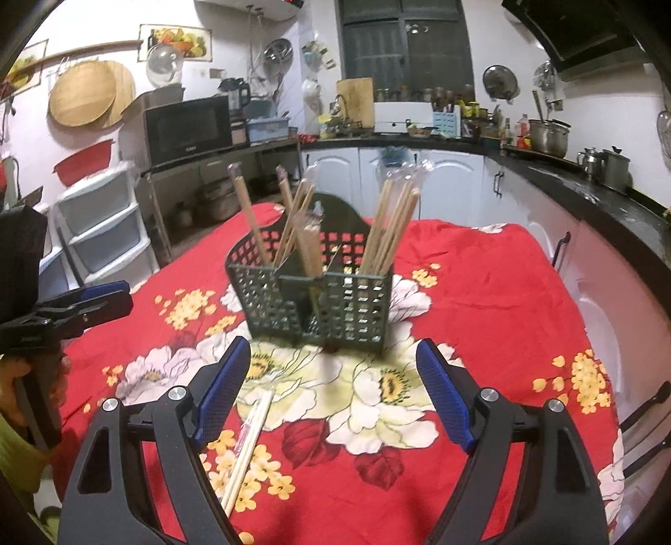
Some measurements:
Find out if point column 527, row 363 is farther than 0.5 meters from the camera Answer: No
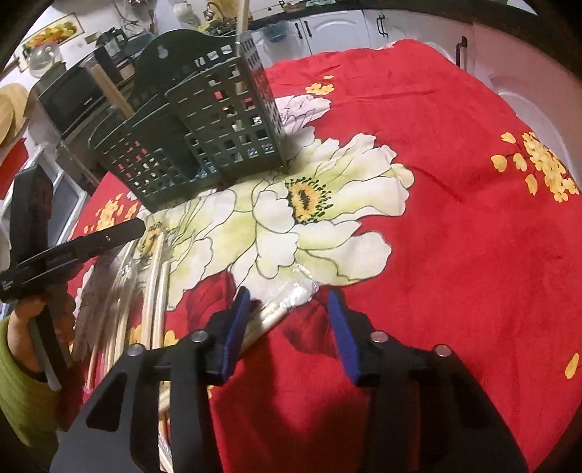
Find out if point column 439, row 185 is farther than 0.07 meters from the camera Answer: Yes
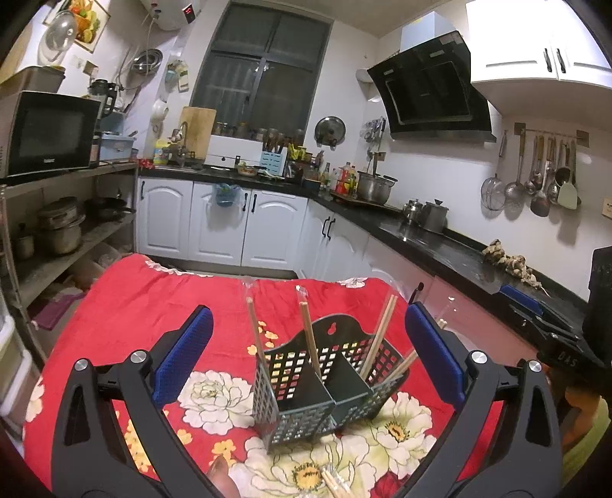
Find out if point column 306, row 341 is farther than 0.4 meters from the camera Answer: No
